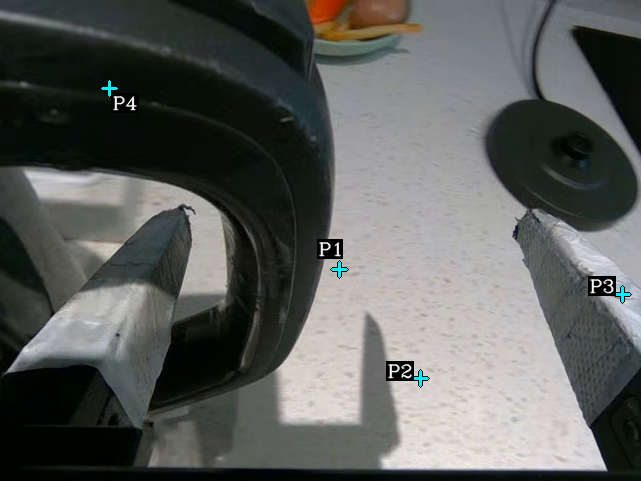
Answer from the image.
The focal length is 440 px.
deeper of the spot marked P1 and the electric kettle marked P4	The spot marked P1.
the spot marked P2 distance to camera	268mm.
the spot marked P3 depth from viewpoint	86mm.
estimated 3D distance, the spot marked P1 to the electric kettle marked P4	248mm.
